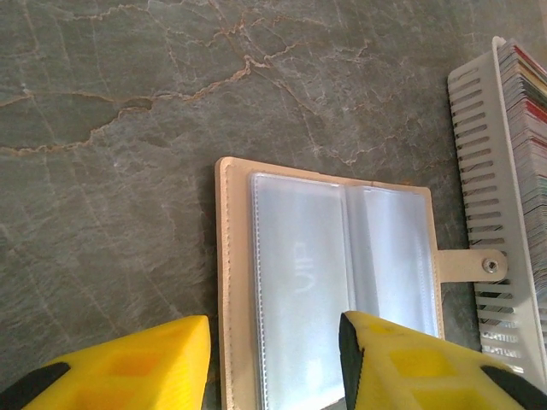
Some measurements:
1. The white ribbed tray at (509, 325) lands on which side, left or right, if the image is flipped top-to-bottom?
right
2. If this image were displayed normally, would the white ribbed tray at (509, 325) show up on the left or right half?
right
